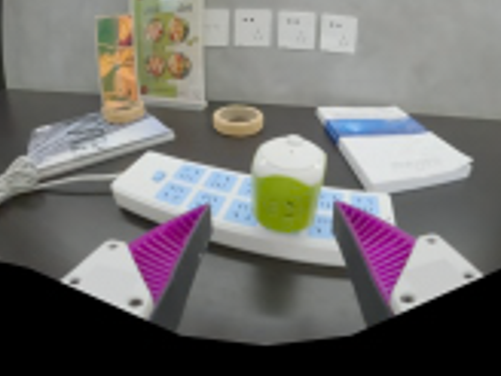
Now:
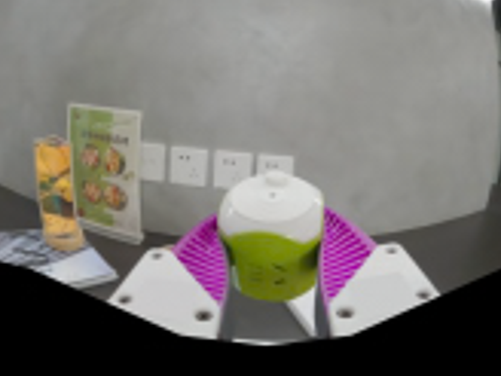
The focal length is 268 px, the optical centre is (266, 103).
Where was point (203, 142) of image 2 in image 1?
[266, 4]
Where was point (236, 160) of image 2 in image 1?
[300, 19]
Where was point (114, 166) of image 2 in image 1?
[178, 34]
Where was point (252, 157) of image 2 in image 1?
[315, 16]
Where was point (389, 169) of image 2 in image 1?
[451, 46]
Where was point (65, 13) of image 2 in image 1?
out of view
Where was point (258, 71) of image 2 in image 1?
out of view
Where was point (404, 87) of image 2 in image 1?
out of view
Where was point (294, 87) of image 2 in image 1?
out of view
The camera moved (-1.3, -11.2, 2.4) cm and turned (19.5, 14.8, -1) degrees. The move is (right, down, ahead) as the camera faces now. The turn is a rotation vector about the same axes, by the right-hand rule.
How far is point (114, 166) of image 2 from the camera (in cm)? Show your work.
Same point in image 1: (178, 34)
Lens distortion: too large to triangulate
Depth ≈ 51.8 cm
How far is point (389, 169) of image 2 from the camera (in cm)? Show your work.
Same point in image 1: (451, 46)
Lens distortion: too large to triangulate
Depth ≈ 68.3 cm
